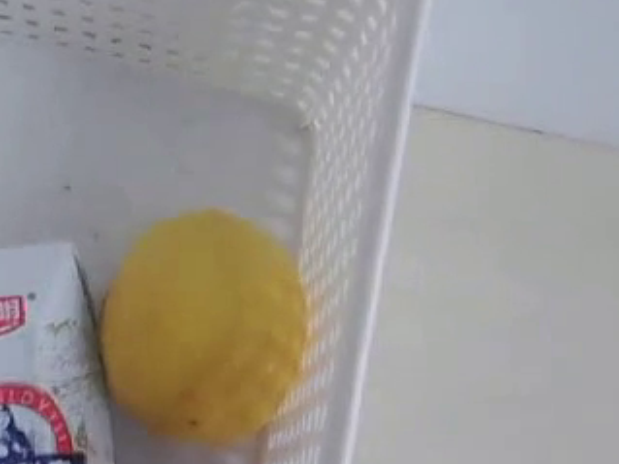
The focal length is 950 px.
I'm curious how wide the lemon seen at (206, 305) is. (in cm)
5.1 centimeters

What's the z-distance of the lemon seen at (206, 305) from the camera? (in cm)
23.7 centimeters

